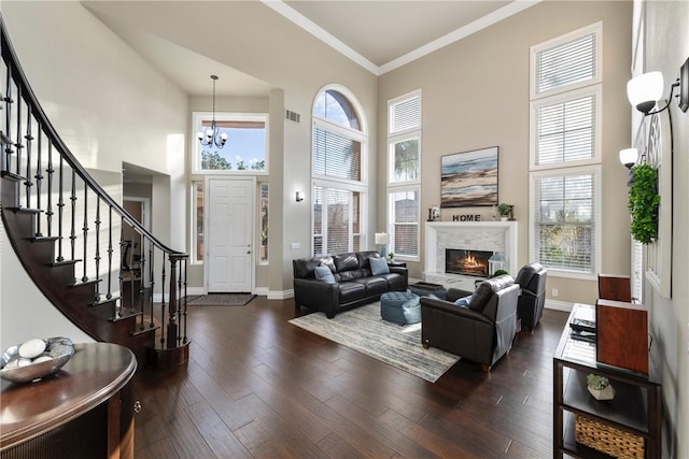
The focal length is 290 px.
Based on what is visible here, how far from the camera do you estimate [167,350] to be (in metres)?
2.97

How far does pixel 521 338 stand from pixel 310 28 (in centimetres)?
696

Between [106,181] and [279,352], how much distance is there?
3.63m

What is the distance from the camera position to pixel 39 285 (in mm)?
2279

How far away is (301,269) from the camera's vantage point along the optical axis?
521 cm

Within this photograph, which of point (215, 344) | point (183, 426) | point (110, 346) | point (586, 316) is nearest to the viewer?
point (110, 346)

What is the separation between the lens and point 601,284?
287cm

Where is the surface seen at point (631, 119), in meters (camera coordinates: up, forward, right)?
(1.70, 4.46, 4.45)

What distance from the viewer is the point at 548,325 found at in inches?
169

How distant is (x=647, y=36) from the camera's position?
2635mm

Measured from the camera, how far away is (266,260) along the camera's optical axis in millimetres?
6215

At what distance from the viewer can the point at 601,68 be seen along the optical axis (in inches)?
186

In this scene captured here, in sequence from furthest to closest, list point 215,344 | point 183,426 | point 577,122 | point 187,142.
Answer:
point 187,142, point 577,122, point 215,344, point 183,426

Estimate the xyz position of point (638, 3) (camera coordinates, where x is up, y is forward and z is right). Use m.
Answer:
(2.61, 3.32, 3.40)

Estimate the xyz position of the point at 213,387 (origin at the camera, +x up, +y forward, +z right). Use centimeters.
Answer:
(-145, 263, -120)

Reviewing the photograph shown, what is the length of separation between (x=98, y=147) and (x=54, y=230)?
1285mm

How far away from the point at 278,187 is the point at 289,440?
4.44 meters

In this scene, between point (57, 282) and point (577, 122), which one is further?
point (577, 122)

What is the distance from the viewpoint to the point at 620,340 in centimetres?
171

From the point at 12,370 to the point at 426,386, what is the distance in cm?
273

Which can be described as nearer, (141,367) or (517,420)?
(517,420)

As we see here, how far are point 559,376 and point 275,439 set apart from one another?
193 cm

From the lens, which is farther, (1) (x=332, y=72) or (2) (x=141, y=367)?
(1) (x=332, y=72)
